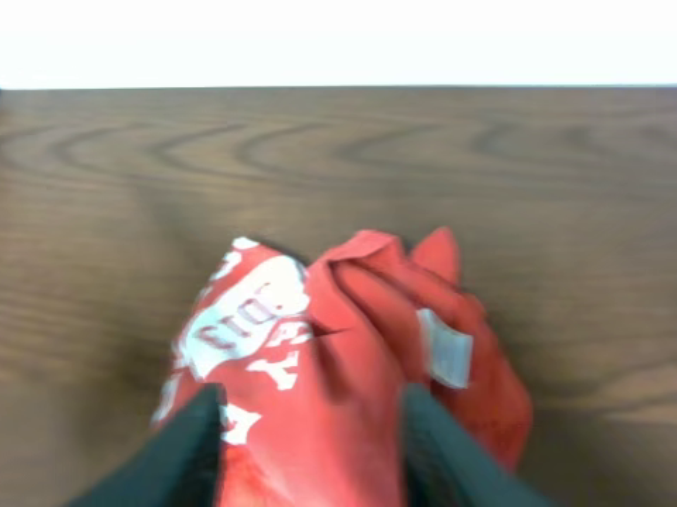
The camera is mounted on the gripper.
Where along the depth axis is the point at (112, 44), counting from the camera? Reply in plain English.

From the lens, the point at (112, 44) is about 19.2in away.

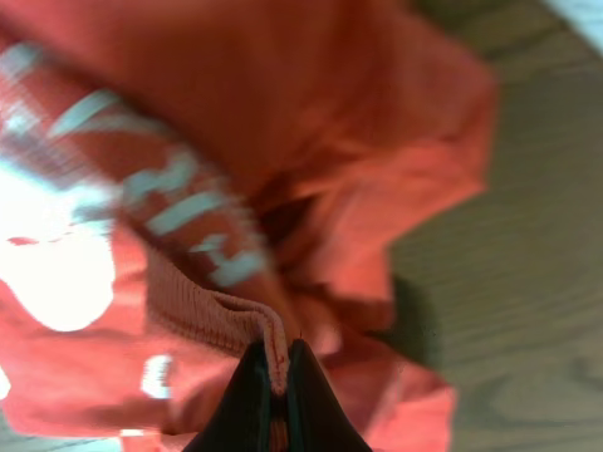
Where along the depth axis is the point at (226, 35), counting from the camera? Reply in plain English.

From the lens, the point at (226, 35) is about 6.1in away.

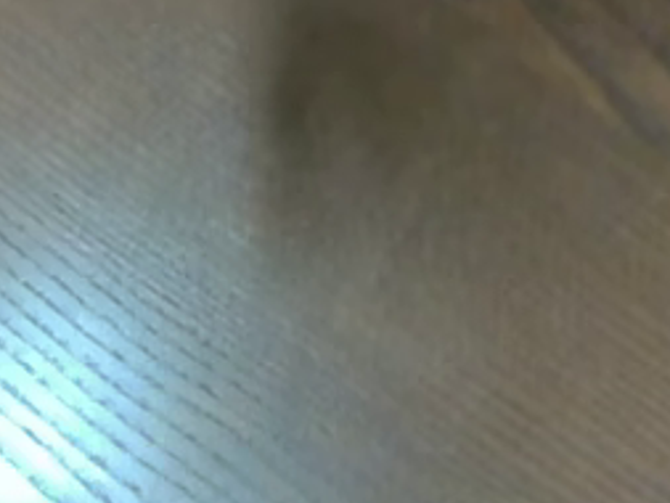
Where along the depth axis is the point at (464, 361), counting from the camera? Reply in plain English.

From the lens, the point at (464, 361) is about 9.8in away.

